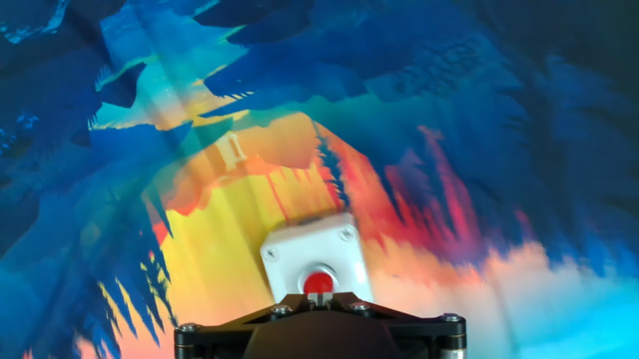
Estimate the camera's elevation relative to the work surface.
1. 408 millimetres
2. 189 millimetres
1
